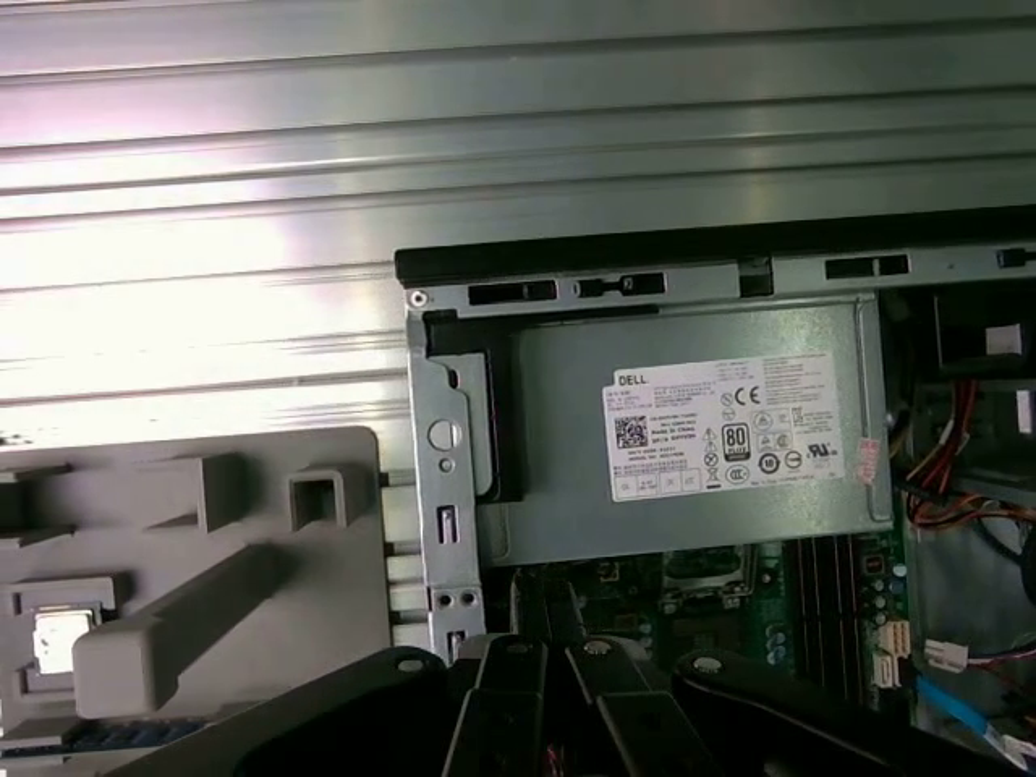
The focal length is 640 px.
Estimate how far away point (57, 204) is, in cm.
36.0
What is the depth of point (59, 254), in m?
0.360
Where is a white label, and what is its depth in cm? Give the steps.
Location: (703, 428)
Endpoints: (608, 436), (836, 415)
Span in the image = sqrt((836 - 608)^2 + (436 - 415)^2) = 229 px
True span: about 7.6 cm
Depth = focal length * true span / span in the image = 640 * 7.6 / 229 = 21.2 cm
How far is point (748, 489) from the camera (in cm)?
21.0
